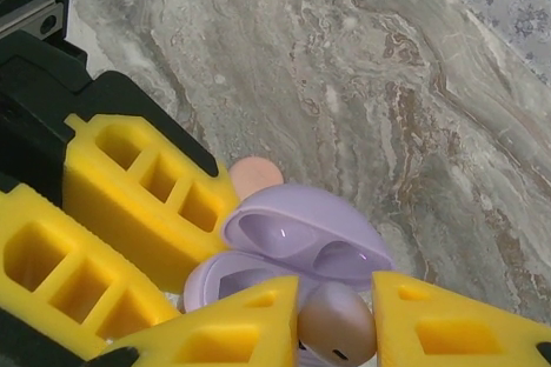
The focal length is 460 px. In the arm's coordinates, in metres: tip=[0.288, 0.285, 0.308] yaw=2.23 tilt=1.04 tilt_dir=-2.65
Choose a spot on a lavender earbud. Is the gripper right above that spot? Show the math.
Lavender earbud: at (338, 329)
Going straight down, the gripper lands at: (336, 295)
Error right in the picture ≈ -0.001 m
Error up in the picture ≈ -0.007 m
Picture right, in the arm's axes = (cos(yaw), sin(yaw)) = (cos(2.23), sin(2.23)) = (-0.612, 0.790)
Picture up, in the arm's axes = (-sin(yaw), cos(yaw)) = (-0.790, -0.612)
Move = error right * picture right + error up * picture up = -0.001 * (-0.612, 0.790) + (-0.007) * (-0.790, -0.612) = (0.006, 0.003) m
Goal = tip + move = (0.288, 0.285) + (0.006, 0.003) = (0.294, 0.288) m
Distance to move = sqrt(0.006^2 + 0.003^2) = 0.007 m
Lined up (within 0.02 m)? 0.007 < 0.02, so yes
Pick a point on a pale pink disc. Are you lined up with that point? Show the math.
Pale pink disc: at (257, 175)
Going straight down, the gripper lands at: (336, 295)
Error right in the picture ≈ 0.008 m (measured in the arm's xy plane; from this camera angle, the point appears left of the landing spot)
Error up in the picture ≈ 0.153 m
Picture right, in the arm's axes = (cos(yaw), sin(yaw)) = (cos(2.23), sin(2.23)) = (-0.612, 0.790)
Picture up, in the arm's axes = (-sin(yaw), cos(yaw)) = (-0.790, -0.612)
Move = error right * picture right + error up * picture up = 0.008 * (-0.612, 0.790) + 0.153 * (-0.790, -0.612) = (-0.126, -0.087) m
Goal = tip + move = (0.288, 0.285) + (-0.126, -0.087) = (0.162, 0.198) m
Distance to move = sqrt((-0.126)^2 + (-0.087)^2) = 0.153 m
Lined up (within 0.02 m)? 0.153 >= 0.02, so no
